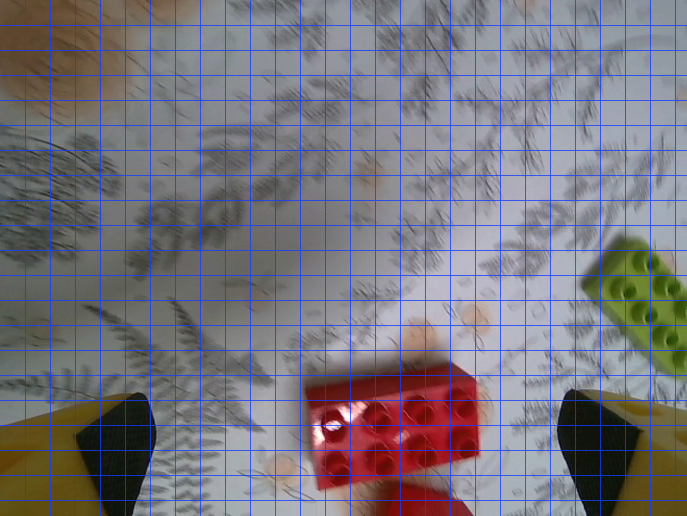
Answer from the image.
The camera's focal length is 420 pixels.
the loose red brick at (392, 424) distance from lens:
5.8 in
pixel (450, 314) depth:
6.8 in
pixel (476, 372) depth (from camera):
7.0 in
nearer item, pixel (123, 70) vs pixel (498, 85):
pixel (123, 70)
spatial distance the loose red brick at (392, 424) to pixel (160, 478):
3.5 in
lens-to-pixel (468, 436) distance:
6.1 in
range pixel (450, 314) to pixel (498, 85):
3.8 in
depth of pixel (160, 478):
6.1 in
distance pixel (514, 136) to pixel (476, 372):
3.9 in
